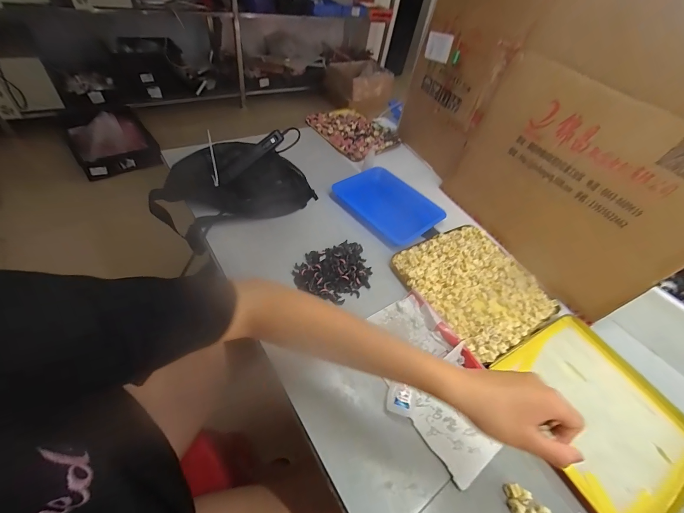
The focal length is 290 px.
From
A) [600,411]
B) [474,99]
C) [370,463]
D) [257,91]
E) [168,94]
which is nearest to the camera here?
[370,463]

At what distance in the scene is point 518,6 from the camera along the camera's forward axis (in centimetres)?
50.0

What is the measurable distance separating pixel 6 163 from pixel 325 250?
1880 millimetres

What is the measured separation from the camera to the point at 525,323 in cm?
50.1

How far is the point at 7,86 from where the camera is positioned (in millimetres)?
1393

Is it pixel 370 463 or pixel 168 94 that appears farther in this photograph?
pixel 168 94

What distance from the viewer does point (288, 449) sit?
541 mm

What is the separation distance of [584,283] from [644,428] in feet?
0.752

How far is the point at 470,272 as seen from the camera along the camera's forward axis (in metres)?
0.547

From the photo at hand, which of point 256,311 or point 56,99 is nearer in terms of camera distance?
point 256,311

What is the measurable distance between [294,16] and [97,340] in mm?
2536

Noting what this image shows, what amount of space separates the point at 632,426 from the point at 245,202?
0.719 meters

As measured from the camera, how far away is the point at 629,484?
369 mm

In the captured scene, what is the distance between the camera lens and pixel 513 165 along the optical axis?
0.593 metres

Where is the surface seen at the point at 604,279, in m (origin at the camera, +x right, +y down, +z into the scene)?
(0.461, 0.040, 0.513)

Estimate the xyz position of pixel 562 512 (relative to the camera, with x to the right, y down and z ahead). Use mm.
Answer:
(263, 305, 348)

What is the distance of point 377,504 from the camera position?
0.328 meters

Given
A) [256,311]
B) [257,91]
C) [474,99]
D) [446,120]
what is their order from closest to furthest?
[256,311]
[474,99]
[446,120]
[257,91]

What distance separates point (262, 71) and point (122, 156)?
1267 mm

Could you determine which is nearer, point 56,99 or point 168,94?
point 56,99

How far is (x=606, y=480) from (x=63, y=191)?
220.8 cm

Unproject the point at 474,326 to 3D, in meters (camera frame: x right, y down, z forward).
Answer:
(0.218, 0.114, 0.479)

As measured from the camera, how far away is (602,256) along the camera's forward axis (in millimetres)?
511
